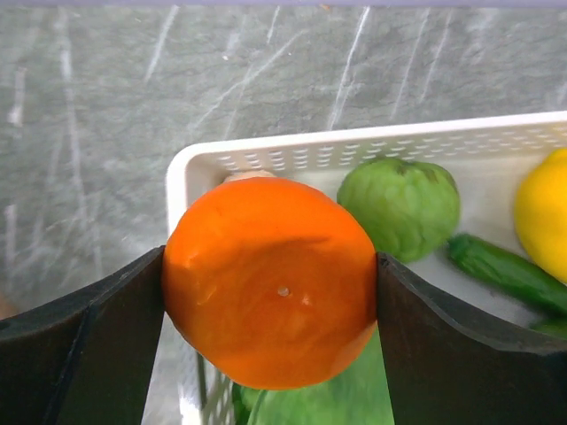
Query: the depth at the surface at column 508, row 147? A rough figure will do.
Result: Estimated at 10 in.
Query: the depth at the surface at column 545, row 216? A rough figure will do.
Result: Estimated at 9 in.
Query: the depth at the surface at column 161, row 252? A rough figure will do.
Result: Estimated at 6 in.
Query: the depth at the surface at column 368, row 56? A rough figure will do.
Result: Estimated at 11 in.
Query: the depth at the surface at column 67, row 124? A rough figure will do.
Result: Estimated at 12 in.
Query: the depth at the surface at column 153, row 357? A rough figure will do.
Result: Estimated at 5 in.
